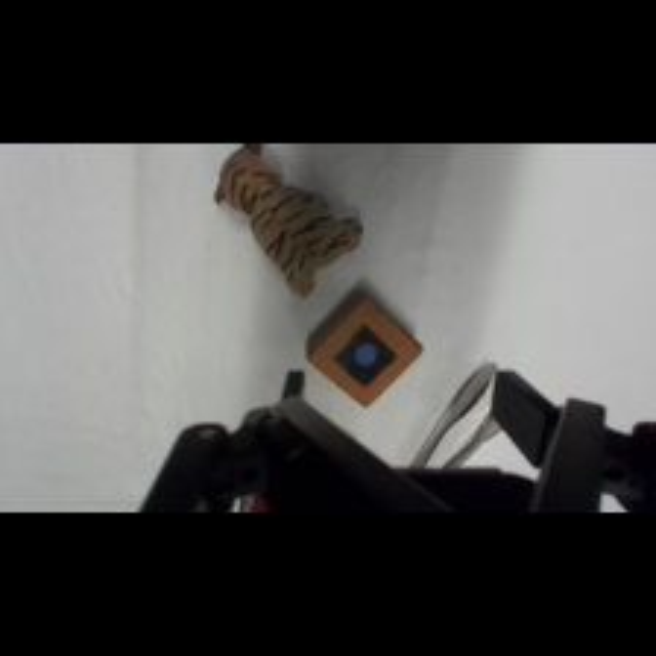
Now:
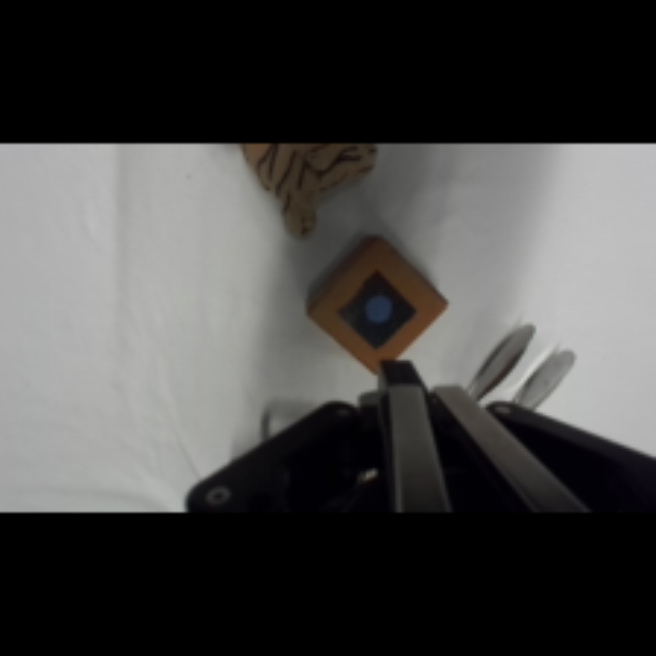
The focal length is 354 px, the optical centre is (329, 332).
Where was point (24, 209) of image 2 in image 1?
[72, 274]
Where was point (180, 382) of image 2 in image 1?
[198, 413]
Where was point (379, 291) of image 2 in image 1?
[366, 340]
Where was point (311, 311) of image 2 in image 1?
[310, 357]
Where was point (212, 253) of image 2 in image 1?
[227, 307]
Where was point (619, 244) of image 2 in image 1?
[567, 295]
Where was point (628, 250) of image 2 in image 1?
[575, 299]
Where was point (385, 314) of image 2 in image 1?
[371, 359]
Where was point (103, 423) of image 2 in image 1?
[133, 448]
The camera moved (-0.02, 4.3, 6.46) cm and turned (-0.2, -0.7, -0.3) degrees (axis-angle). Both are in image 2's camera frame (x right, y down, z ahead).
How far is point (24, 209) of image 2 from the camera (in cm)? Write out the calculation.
Match in image 1: (72, 274)
Lens distortion: small
With the camera's turn undone = (72, 274) rotated by (0.2, 0.7, 0.3) degrees = (79, 272)
Disparity in y = 272 - 209 = 63 px
Pixels from centre = 272 - 332 = -60 px
Depth = (focal length × move down - pixels from centre × move ahead) / disparity = (354 × 4.3 - (-60) × 6.46) / 63 = (1522.2 - (-387.6)) / 63 = 1909.8 / 63 = 30.3 cm
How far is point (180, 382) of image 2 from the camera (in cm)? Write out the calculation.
Match in image 1: (198, 413)
Lens distortion: small
With the camera's turn undone = (198, 413) rotated by (0.2, 0.7, 0.3) degrees = (203, 411)
Disparity in y = 411 - 382 = 29 px
Pixels from centre = 411 - 332 = 79 px
Depth = (focal length × move down - pixels from centre × move ahead) / disparity = (354 × 4.3 - 79 × 6.46) / 29 = (1522.2 - 510.34) / 29 = 1011.86 / 29 = 34.9 cm
